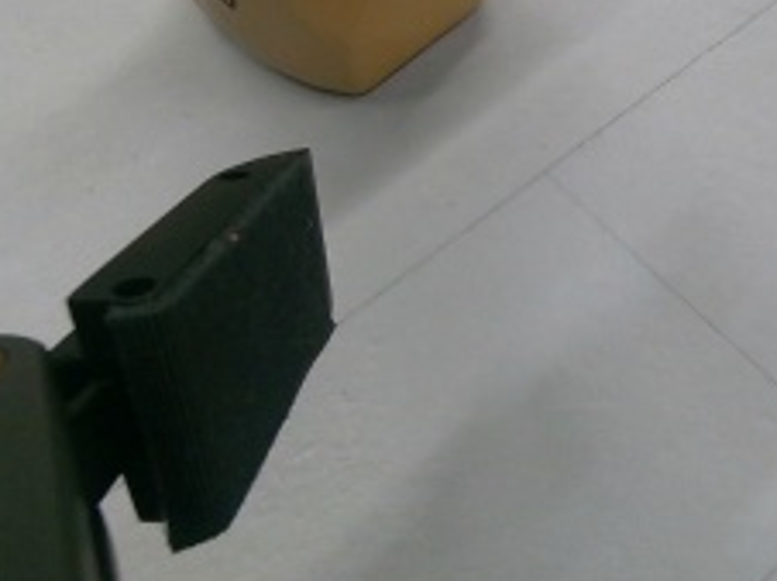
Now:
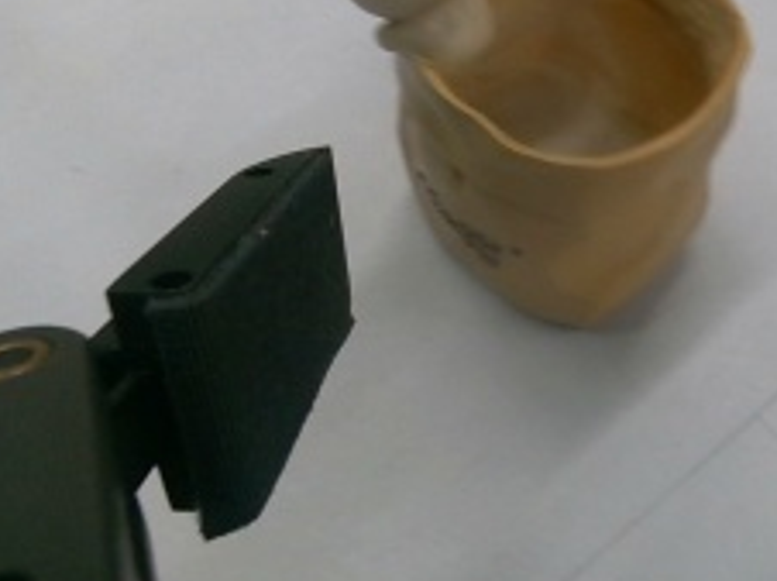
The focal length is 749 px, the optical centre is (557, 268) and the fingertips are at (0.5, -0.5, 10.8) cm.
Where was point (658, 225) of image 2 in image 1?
out of view
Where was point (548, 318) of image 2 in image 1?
[316, 83]
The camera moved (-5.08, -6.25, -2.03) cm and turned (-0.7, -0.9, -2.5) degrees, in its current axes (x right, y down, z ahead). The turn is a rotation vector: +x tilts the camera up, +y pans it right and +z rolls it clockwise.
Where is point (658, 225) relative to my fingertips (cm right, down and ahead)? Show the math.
Match in image 1: out of view, so can't triangulate
Depth ≈ 17.3 cm
Right of the camera = (x - centre x) · depth / focal length = (658 - 557) · 17.3 / 749 = 2.3 cm
Down from the camera = (y - centre y) · depth / focal length = (225 - 268) · 17.3 / 749 = -1.0 cm
From the fingertips = (right, down, depth) - fingertips = (2.3, -1.0, 17.3) - (0.5, -0.5, 10.8) = (1.8, -0.5, 6.5) cm
Between the fingers? no
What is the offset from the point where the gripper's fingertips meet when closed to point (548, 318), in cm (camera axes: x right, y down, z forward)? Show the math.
Match in image 1: (316, 83)
Lens distortion: small
With the camera's turn undone = (316, 83) rotated by (0.7, 0.9, 2.5) degrees = (337, 64)
Parallax in y = 64 - 318 = -254 px
Pixels from centre = 64 - 268 = -204 px
Depth = (focal length · move down - pixels from centre · move ahead) / parallax = (749 · (-6.25) - (-204) · (-2.03)) / (-254) = (-4681.25 - 414.12) / (-254) = -5095.37 / (-254) = 20.1 cm
Right of the camera = (x - centre x) · depth / focal length = (548 - 557) · 20.1 / 749 = -0.2 cm
Down from the camera = (y - centre y) · depth / focal length = (318 - 268) · 20.1 / 749 = 1.3 cm
From the fingertips = (right, down, depth) - fingertips = (-0.2, 1.3, 20.1) - (0.5, -0.5, 10.8) = (-0.7, 1.8, 9.3) cm
Between the fingers? no
